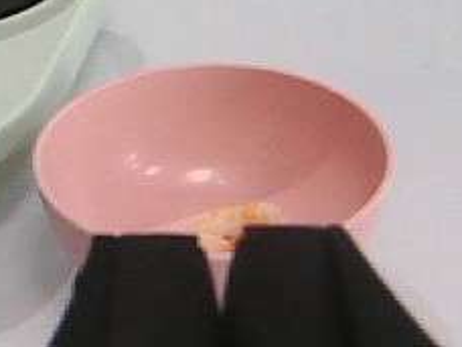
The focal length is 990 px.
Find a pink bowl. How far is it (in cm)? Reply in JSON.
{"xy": [165, 147], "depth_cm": 42.0}
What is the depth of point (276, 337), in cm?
9.4
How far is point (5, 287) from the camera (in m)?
0.390
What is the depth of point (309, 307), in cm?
9.9
